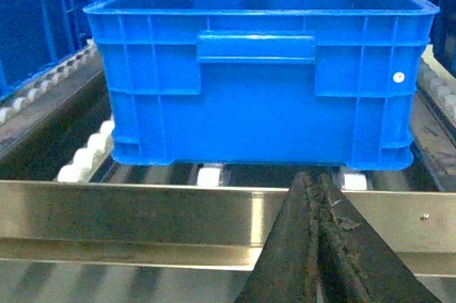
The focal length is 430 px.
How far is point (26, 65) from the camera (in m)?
0.665
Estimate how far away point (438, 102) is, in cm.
65.2
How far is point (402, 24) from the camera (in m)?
0.368
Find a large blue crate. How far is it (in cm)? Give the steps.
Pixel: (279, 62)
Endpoints: (104, 61), (417, 67)
Apparent span = √((417 − 104)² + (67 − 61)²) = 313 px
Actual span ≈ 29.0 cm
Distance = focal length × actual span ÷ apparent span = 430 × 29.0 ÷ 313 = 39.8 cm
